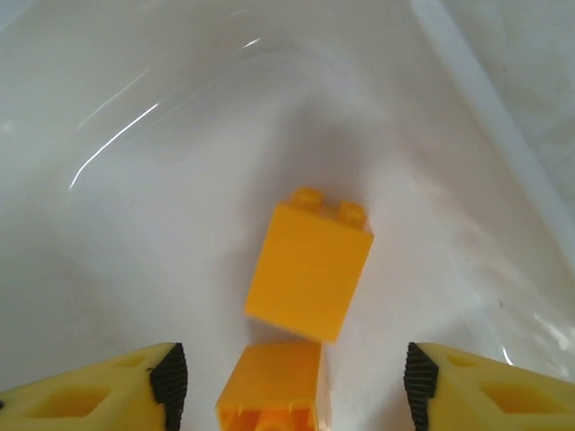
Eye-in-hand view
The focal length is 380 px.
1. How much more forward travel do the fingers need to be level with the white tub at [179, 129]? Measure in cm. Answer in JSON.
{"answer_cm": 7}
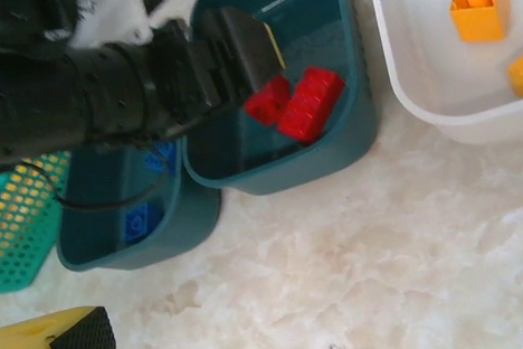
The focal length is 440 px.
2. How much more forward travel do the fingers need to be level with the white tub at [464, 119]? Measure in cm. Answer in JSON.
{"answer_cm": 17}
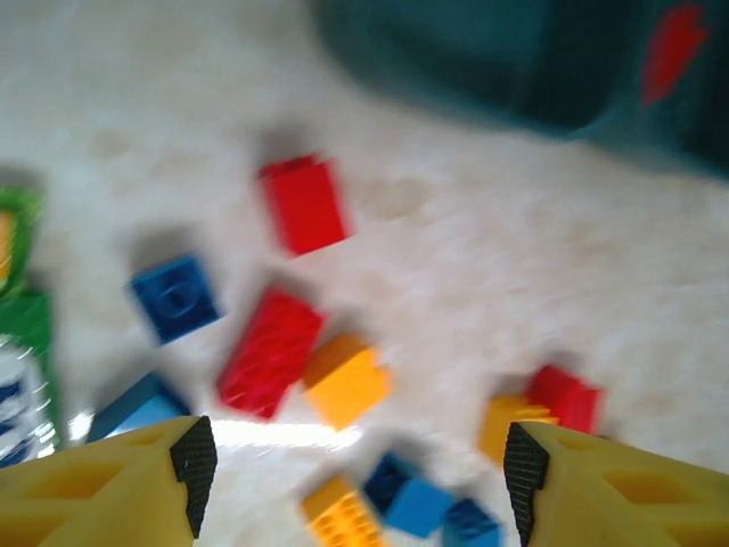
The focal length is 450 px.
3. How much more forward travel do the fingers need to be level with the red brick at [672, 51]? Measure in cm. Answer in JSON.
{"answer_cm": 27}
